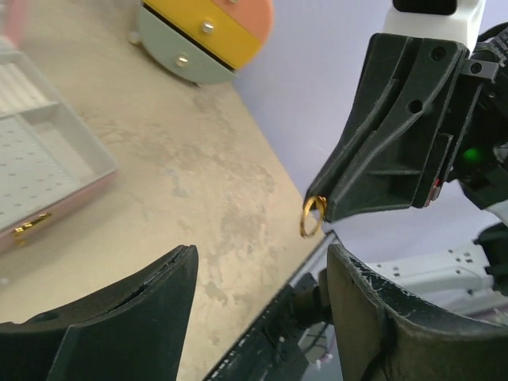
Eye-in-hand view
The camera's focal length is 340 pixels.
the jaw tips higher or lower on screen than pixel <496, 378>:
higher
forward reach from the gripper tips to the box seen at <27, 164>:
167 mm
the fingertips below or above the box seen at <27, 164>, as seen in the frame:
below
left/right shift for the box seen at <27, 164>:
243 mm left
